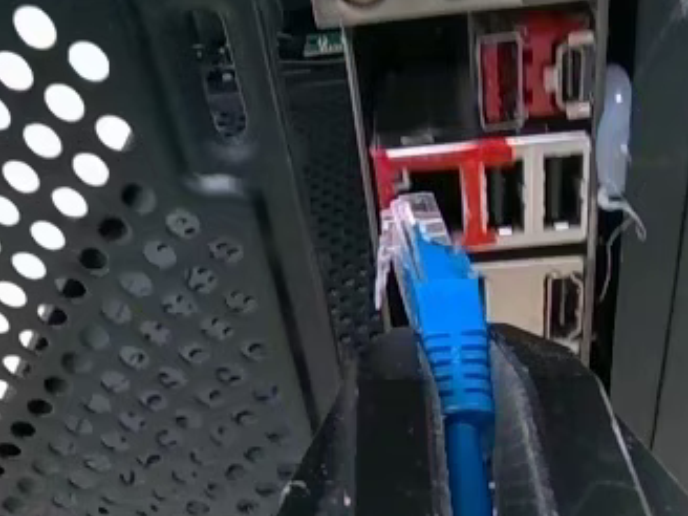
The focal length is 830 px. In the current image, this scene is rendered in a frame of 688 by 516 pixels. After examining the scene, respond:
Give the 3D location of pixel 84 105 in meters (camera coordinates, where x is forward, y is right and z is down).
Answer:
(0.113, -0.035, -0.020)

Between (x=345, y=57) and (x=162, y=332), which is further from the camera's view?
(x=162, y=332)

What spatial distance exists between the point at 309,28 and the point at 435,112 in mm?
22

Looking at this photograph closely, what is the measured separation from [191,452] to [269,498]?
0.02 meters

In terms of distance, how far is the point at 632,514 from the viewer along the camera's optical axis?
62mm

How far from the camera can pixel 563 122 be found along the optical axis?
0.390ft

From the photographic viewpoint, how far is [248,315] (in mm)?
135

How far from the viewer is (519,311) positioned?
0.456ft

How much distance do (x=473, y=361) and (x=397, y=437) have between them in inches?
0.86

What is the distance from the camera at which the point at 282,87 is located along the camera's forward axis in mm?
114

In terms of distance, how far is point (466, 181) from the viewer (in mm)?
124

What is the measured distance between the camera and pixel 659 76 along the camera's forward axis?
112 millimetres

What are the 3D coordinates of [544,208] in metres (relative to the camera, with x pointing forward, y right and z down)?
(0.128, 0.031, -0.008)

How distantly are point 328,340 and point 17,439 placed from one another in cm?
6.3

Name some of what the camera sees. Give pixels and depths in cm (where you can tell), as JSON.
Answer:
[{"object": "blue cable", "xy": [445, 328]}, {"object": "port", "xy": [441, 191], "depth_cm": 12.6}]

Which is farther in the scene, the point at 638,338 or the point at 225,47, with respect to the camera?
the point at 638,338

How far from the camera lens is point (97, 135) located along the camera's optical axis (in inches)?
4.56
